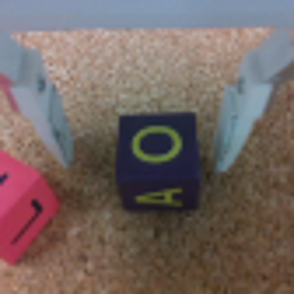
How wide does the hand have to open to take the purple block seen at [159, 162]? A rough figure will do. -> 0.03 m
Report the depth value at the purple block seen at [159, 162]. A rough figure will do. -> 0.15 m
